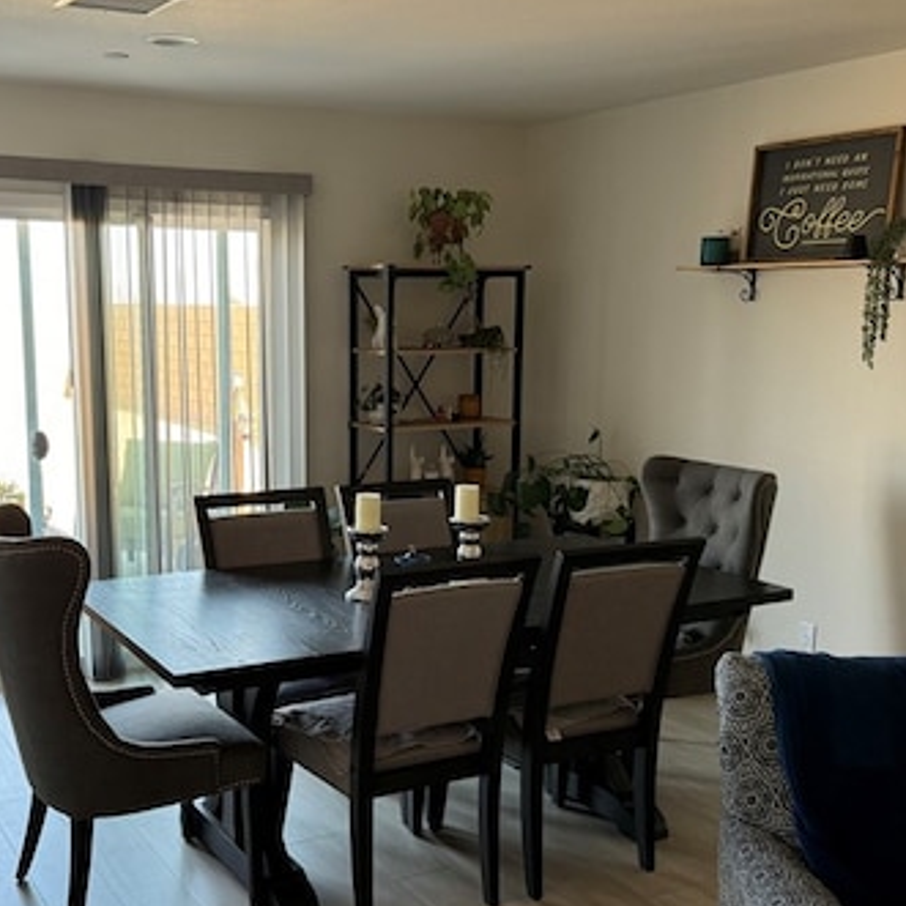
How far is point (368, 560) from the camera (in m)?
3.432
